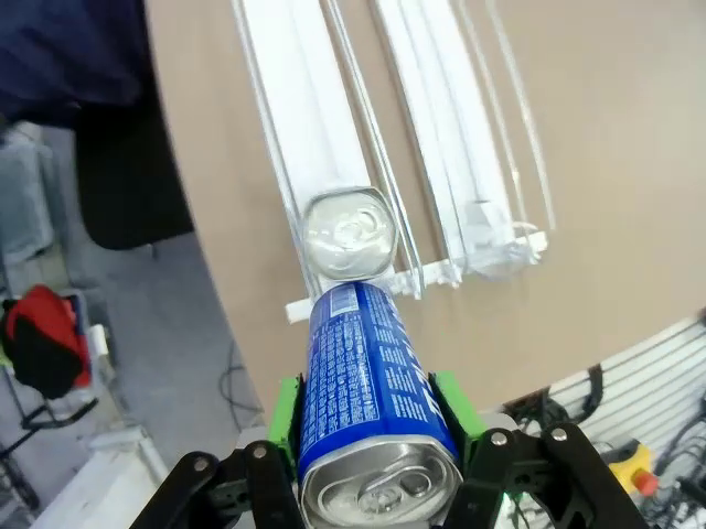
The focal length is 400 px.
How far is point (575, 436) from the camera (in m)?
0.099
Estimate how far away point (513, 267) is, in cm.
33.2
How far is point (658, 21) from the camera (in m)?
0.311
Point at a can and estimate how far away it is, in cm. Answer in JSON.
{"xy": [378, 454], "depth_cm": 10.0}
